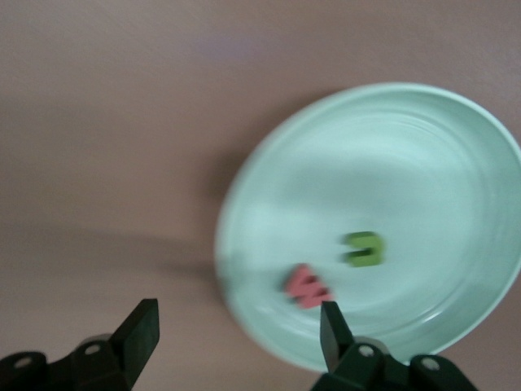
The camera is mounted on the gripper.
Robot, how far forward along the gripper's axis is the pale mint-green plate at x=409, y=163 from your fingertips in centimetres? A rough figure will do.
4
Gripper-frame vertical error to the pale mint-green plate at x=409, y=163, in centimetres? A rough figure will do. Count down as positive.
-8
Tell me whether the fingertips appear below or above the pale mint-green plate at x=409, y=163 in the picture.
below
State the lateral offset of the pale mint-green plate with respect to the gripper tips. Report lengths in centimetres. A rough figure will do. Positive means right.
10
